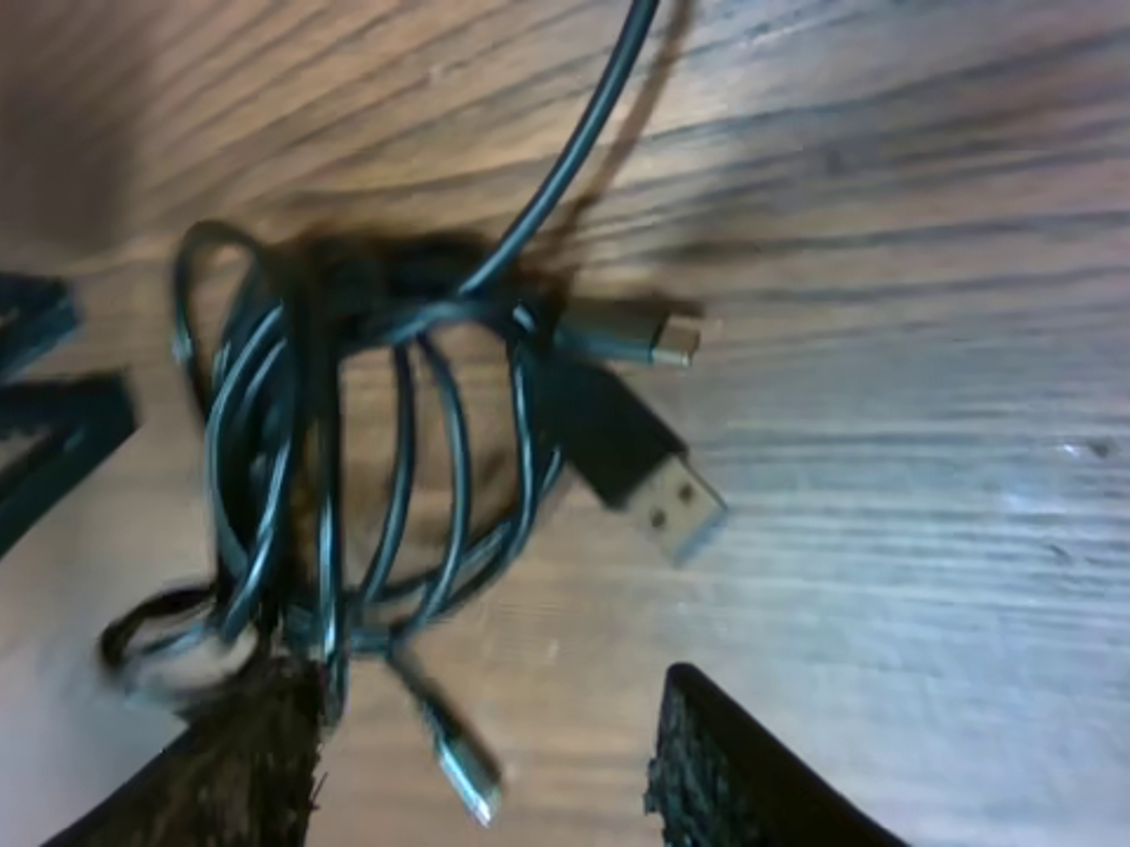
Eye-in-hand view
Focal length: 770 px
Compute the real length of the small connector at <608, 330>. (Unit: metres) 0.029 metres
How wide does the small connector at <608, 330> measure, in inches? 0.5 inches
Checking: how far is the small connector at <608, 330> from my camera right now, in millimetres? 156 millimetres
